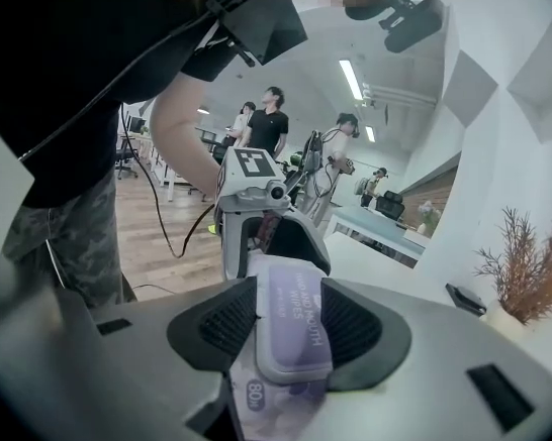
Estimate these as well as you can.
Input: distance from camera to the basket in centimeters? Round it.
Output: Not in view
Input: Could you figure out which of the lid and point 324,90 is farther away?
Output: Point 324,90
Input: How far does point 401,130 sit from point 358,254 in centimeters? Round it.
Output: ~448 centimetres
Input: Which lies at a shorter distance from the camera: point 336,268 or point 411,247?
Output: Point 336,268
